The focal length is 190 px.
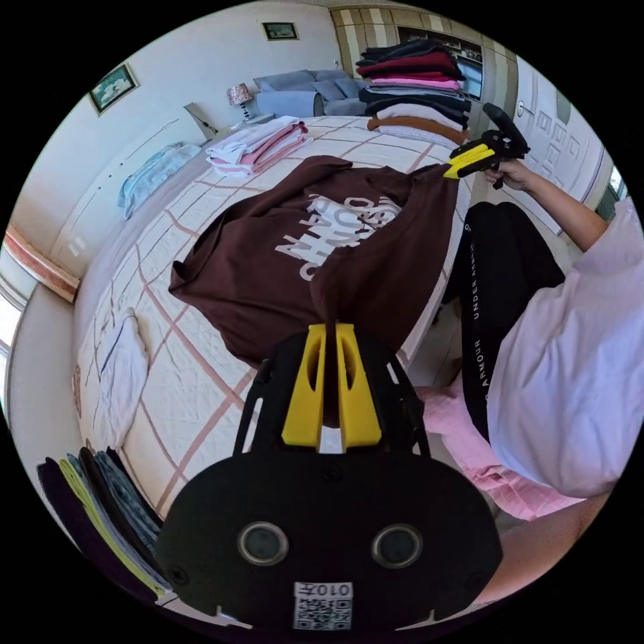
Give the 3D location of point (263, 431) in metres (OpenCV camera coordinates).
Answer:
(-0.023, 0.038, 0.062)

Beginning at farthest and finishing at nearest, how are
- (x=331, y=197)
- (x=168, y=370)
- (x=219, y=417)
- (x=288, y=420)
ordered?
(x=331, y=197) → (x=168, y=370) → (x=219, y=417) → (x=288, y=420)

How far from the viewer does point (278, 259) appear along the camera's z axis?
0.293 m

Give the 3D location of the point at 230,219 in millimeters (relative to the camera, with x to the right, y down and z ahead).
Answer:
(-203, -236, 340)

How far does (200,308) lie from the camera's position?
0.294 m

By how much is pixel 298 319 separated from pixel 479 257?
43.7 centimetres

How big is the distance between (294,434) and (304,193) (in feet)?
1.386

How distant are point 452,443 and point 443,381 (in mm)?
428

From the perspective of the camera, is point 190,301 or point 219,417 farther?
point 190,301

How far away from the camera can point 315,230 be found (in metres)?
0.305

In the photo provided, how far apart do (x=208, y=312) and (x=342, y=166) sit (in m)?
0.431

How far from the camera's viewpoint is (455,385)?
419 mm

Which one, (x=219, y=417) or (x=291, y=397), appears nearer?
(x=291, y=397)

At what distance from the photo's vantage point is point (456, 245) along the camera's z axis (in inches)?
13.53

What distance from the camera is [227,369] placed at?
0.834ft

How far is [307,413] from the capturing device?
0.070 metres

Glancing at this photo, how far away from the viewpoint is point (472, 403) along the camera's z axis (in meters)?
0.308

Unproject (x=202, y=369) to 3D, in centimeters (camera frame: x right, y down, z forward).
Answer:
(-19.5, 6.6, 26.1)

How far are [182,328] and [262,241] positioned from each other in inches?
8.67

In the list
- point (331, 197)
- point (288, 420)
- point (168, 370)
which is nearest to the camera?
point (288, 420)

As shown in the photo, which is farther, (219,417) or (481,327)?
(481,327)

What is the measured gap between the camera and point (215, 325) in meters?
0.278

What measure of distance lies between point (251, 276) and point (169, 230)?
1.666ft
